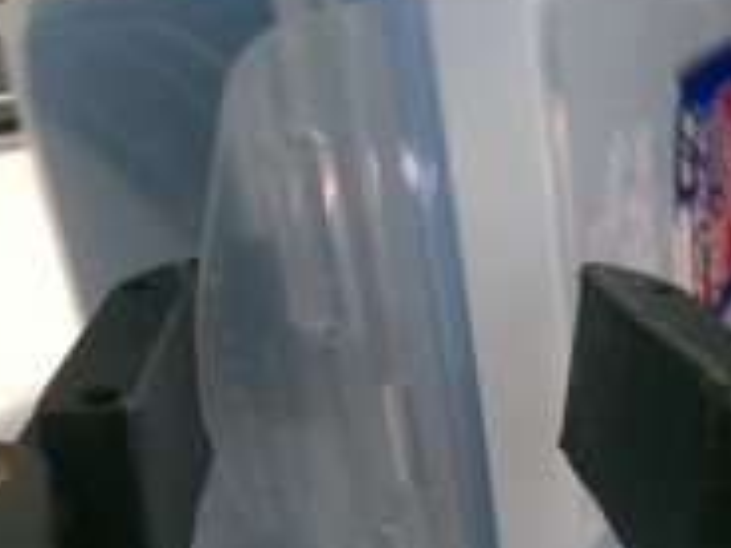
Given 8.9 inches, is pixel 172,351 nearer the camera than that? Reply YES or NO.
YES.

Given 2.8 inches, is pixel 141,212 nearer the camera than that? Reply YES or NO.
NO.

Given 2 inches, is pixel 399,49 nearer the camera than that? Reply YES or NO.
NO.

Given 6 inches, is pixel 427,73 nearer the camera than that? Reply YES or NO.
YES.

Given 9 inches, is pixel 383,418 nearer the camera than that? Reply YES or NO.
YES.

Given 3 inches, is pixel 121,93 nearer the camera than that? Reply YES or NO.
NO.

